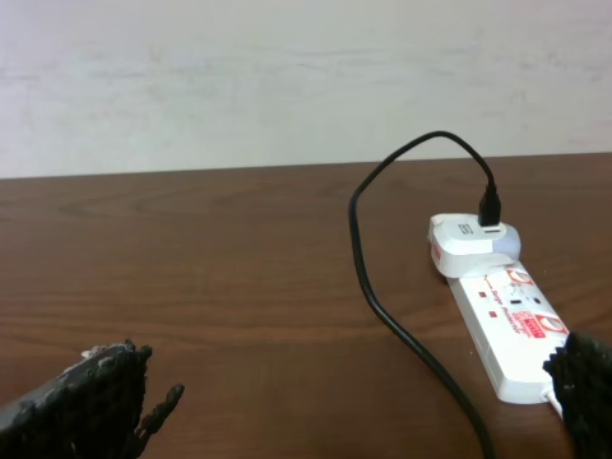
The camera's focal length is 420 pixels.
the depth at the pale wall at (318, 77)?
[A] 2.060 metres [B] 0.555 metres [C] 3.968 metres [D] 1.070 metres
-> B
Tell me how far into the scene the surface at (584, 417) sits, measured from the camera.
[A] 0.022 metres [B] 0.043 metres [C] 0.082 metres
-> C
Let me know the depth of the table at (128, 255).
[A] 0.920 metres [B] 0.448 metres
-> B
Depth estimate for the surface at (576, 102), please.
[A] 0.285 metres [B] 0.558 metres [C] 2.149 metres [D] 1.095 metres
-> B
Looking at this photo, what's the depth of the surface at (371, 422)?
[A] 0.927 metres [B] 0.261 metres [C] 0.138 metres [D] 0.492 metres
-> B
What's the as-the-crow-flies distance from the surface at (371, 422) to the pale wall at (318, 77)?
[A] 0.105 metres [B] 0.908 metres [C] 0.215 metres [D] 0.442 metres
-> D
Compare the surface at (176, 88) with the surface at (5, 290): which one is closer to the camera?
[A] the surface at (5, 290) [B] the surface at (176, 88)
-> A
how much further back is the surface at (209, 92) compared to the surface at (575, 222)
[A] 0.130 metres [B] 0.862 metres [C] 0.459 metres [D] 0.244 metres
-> A
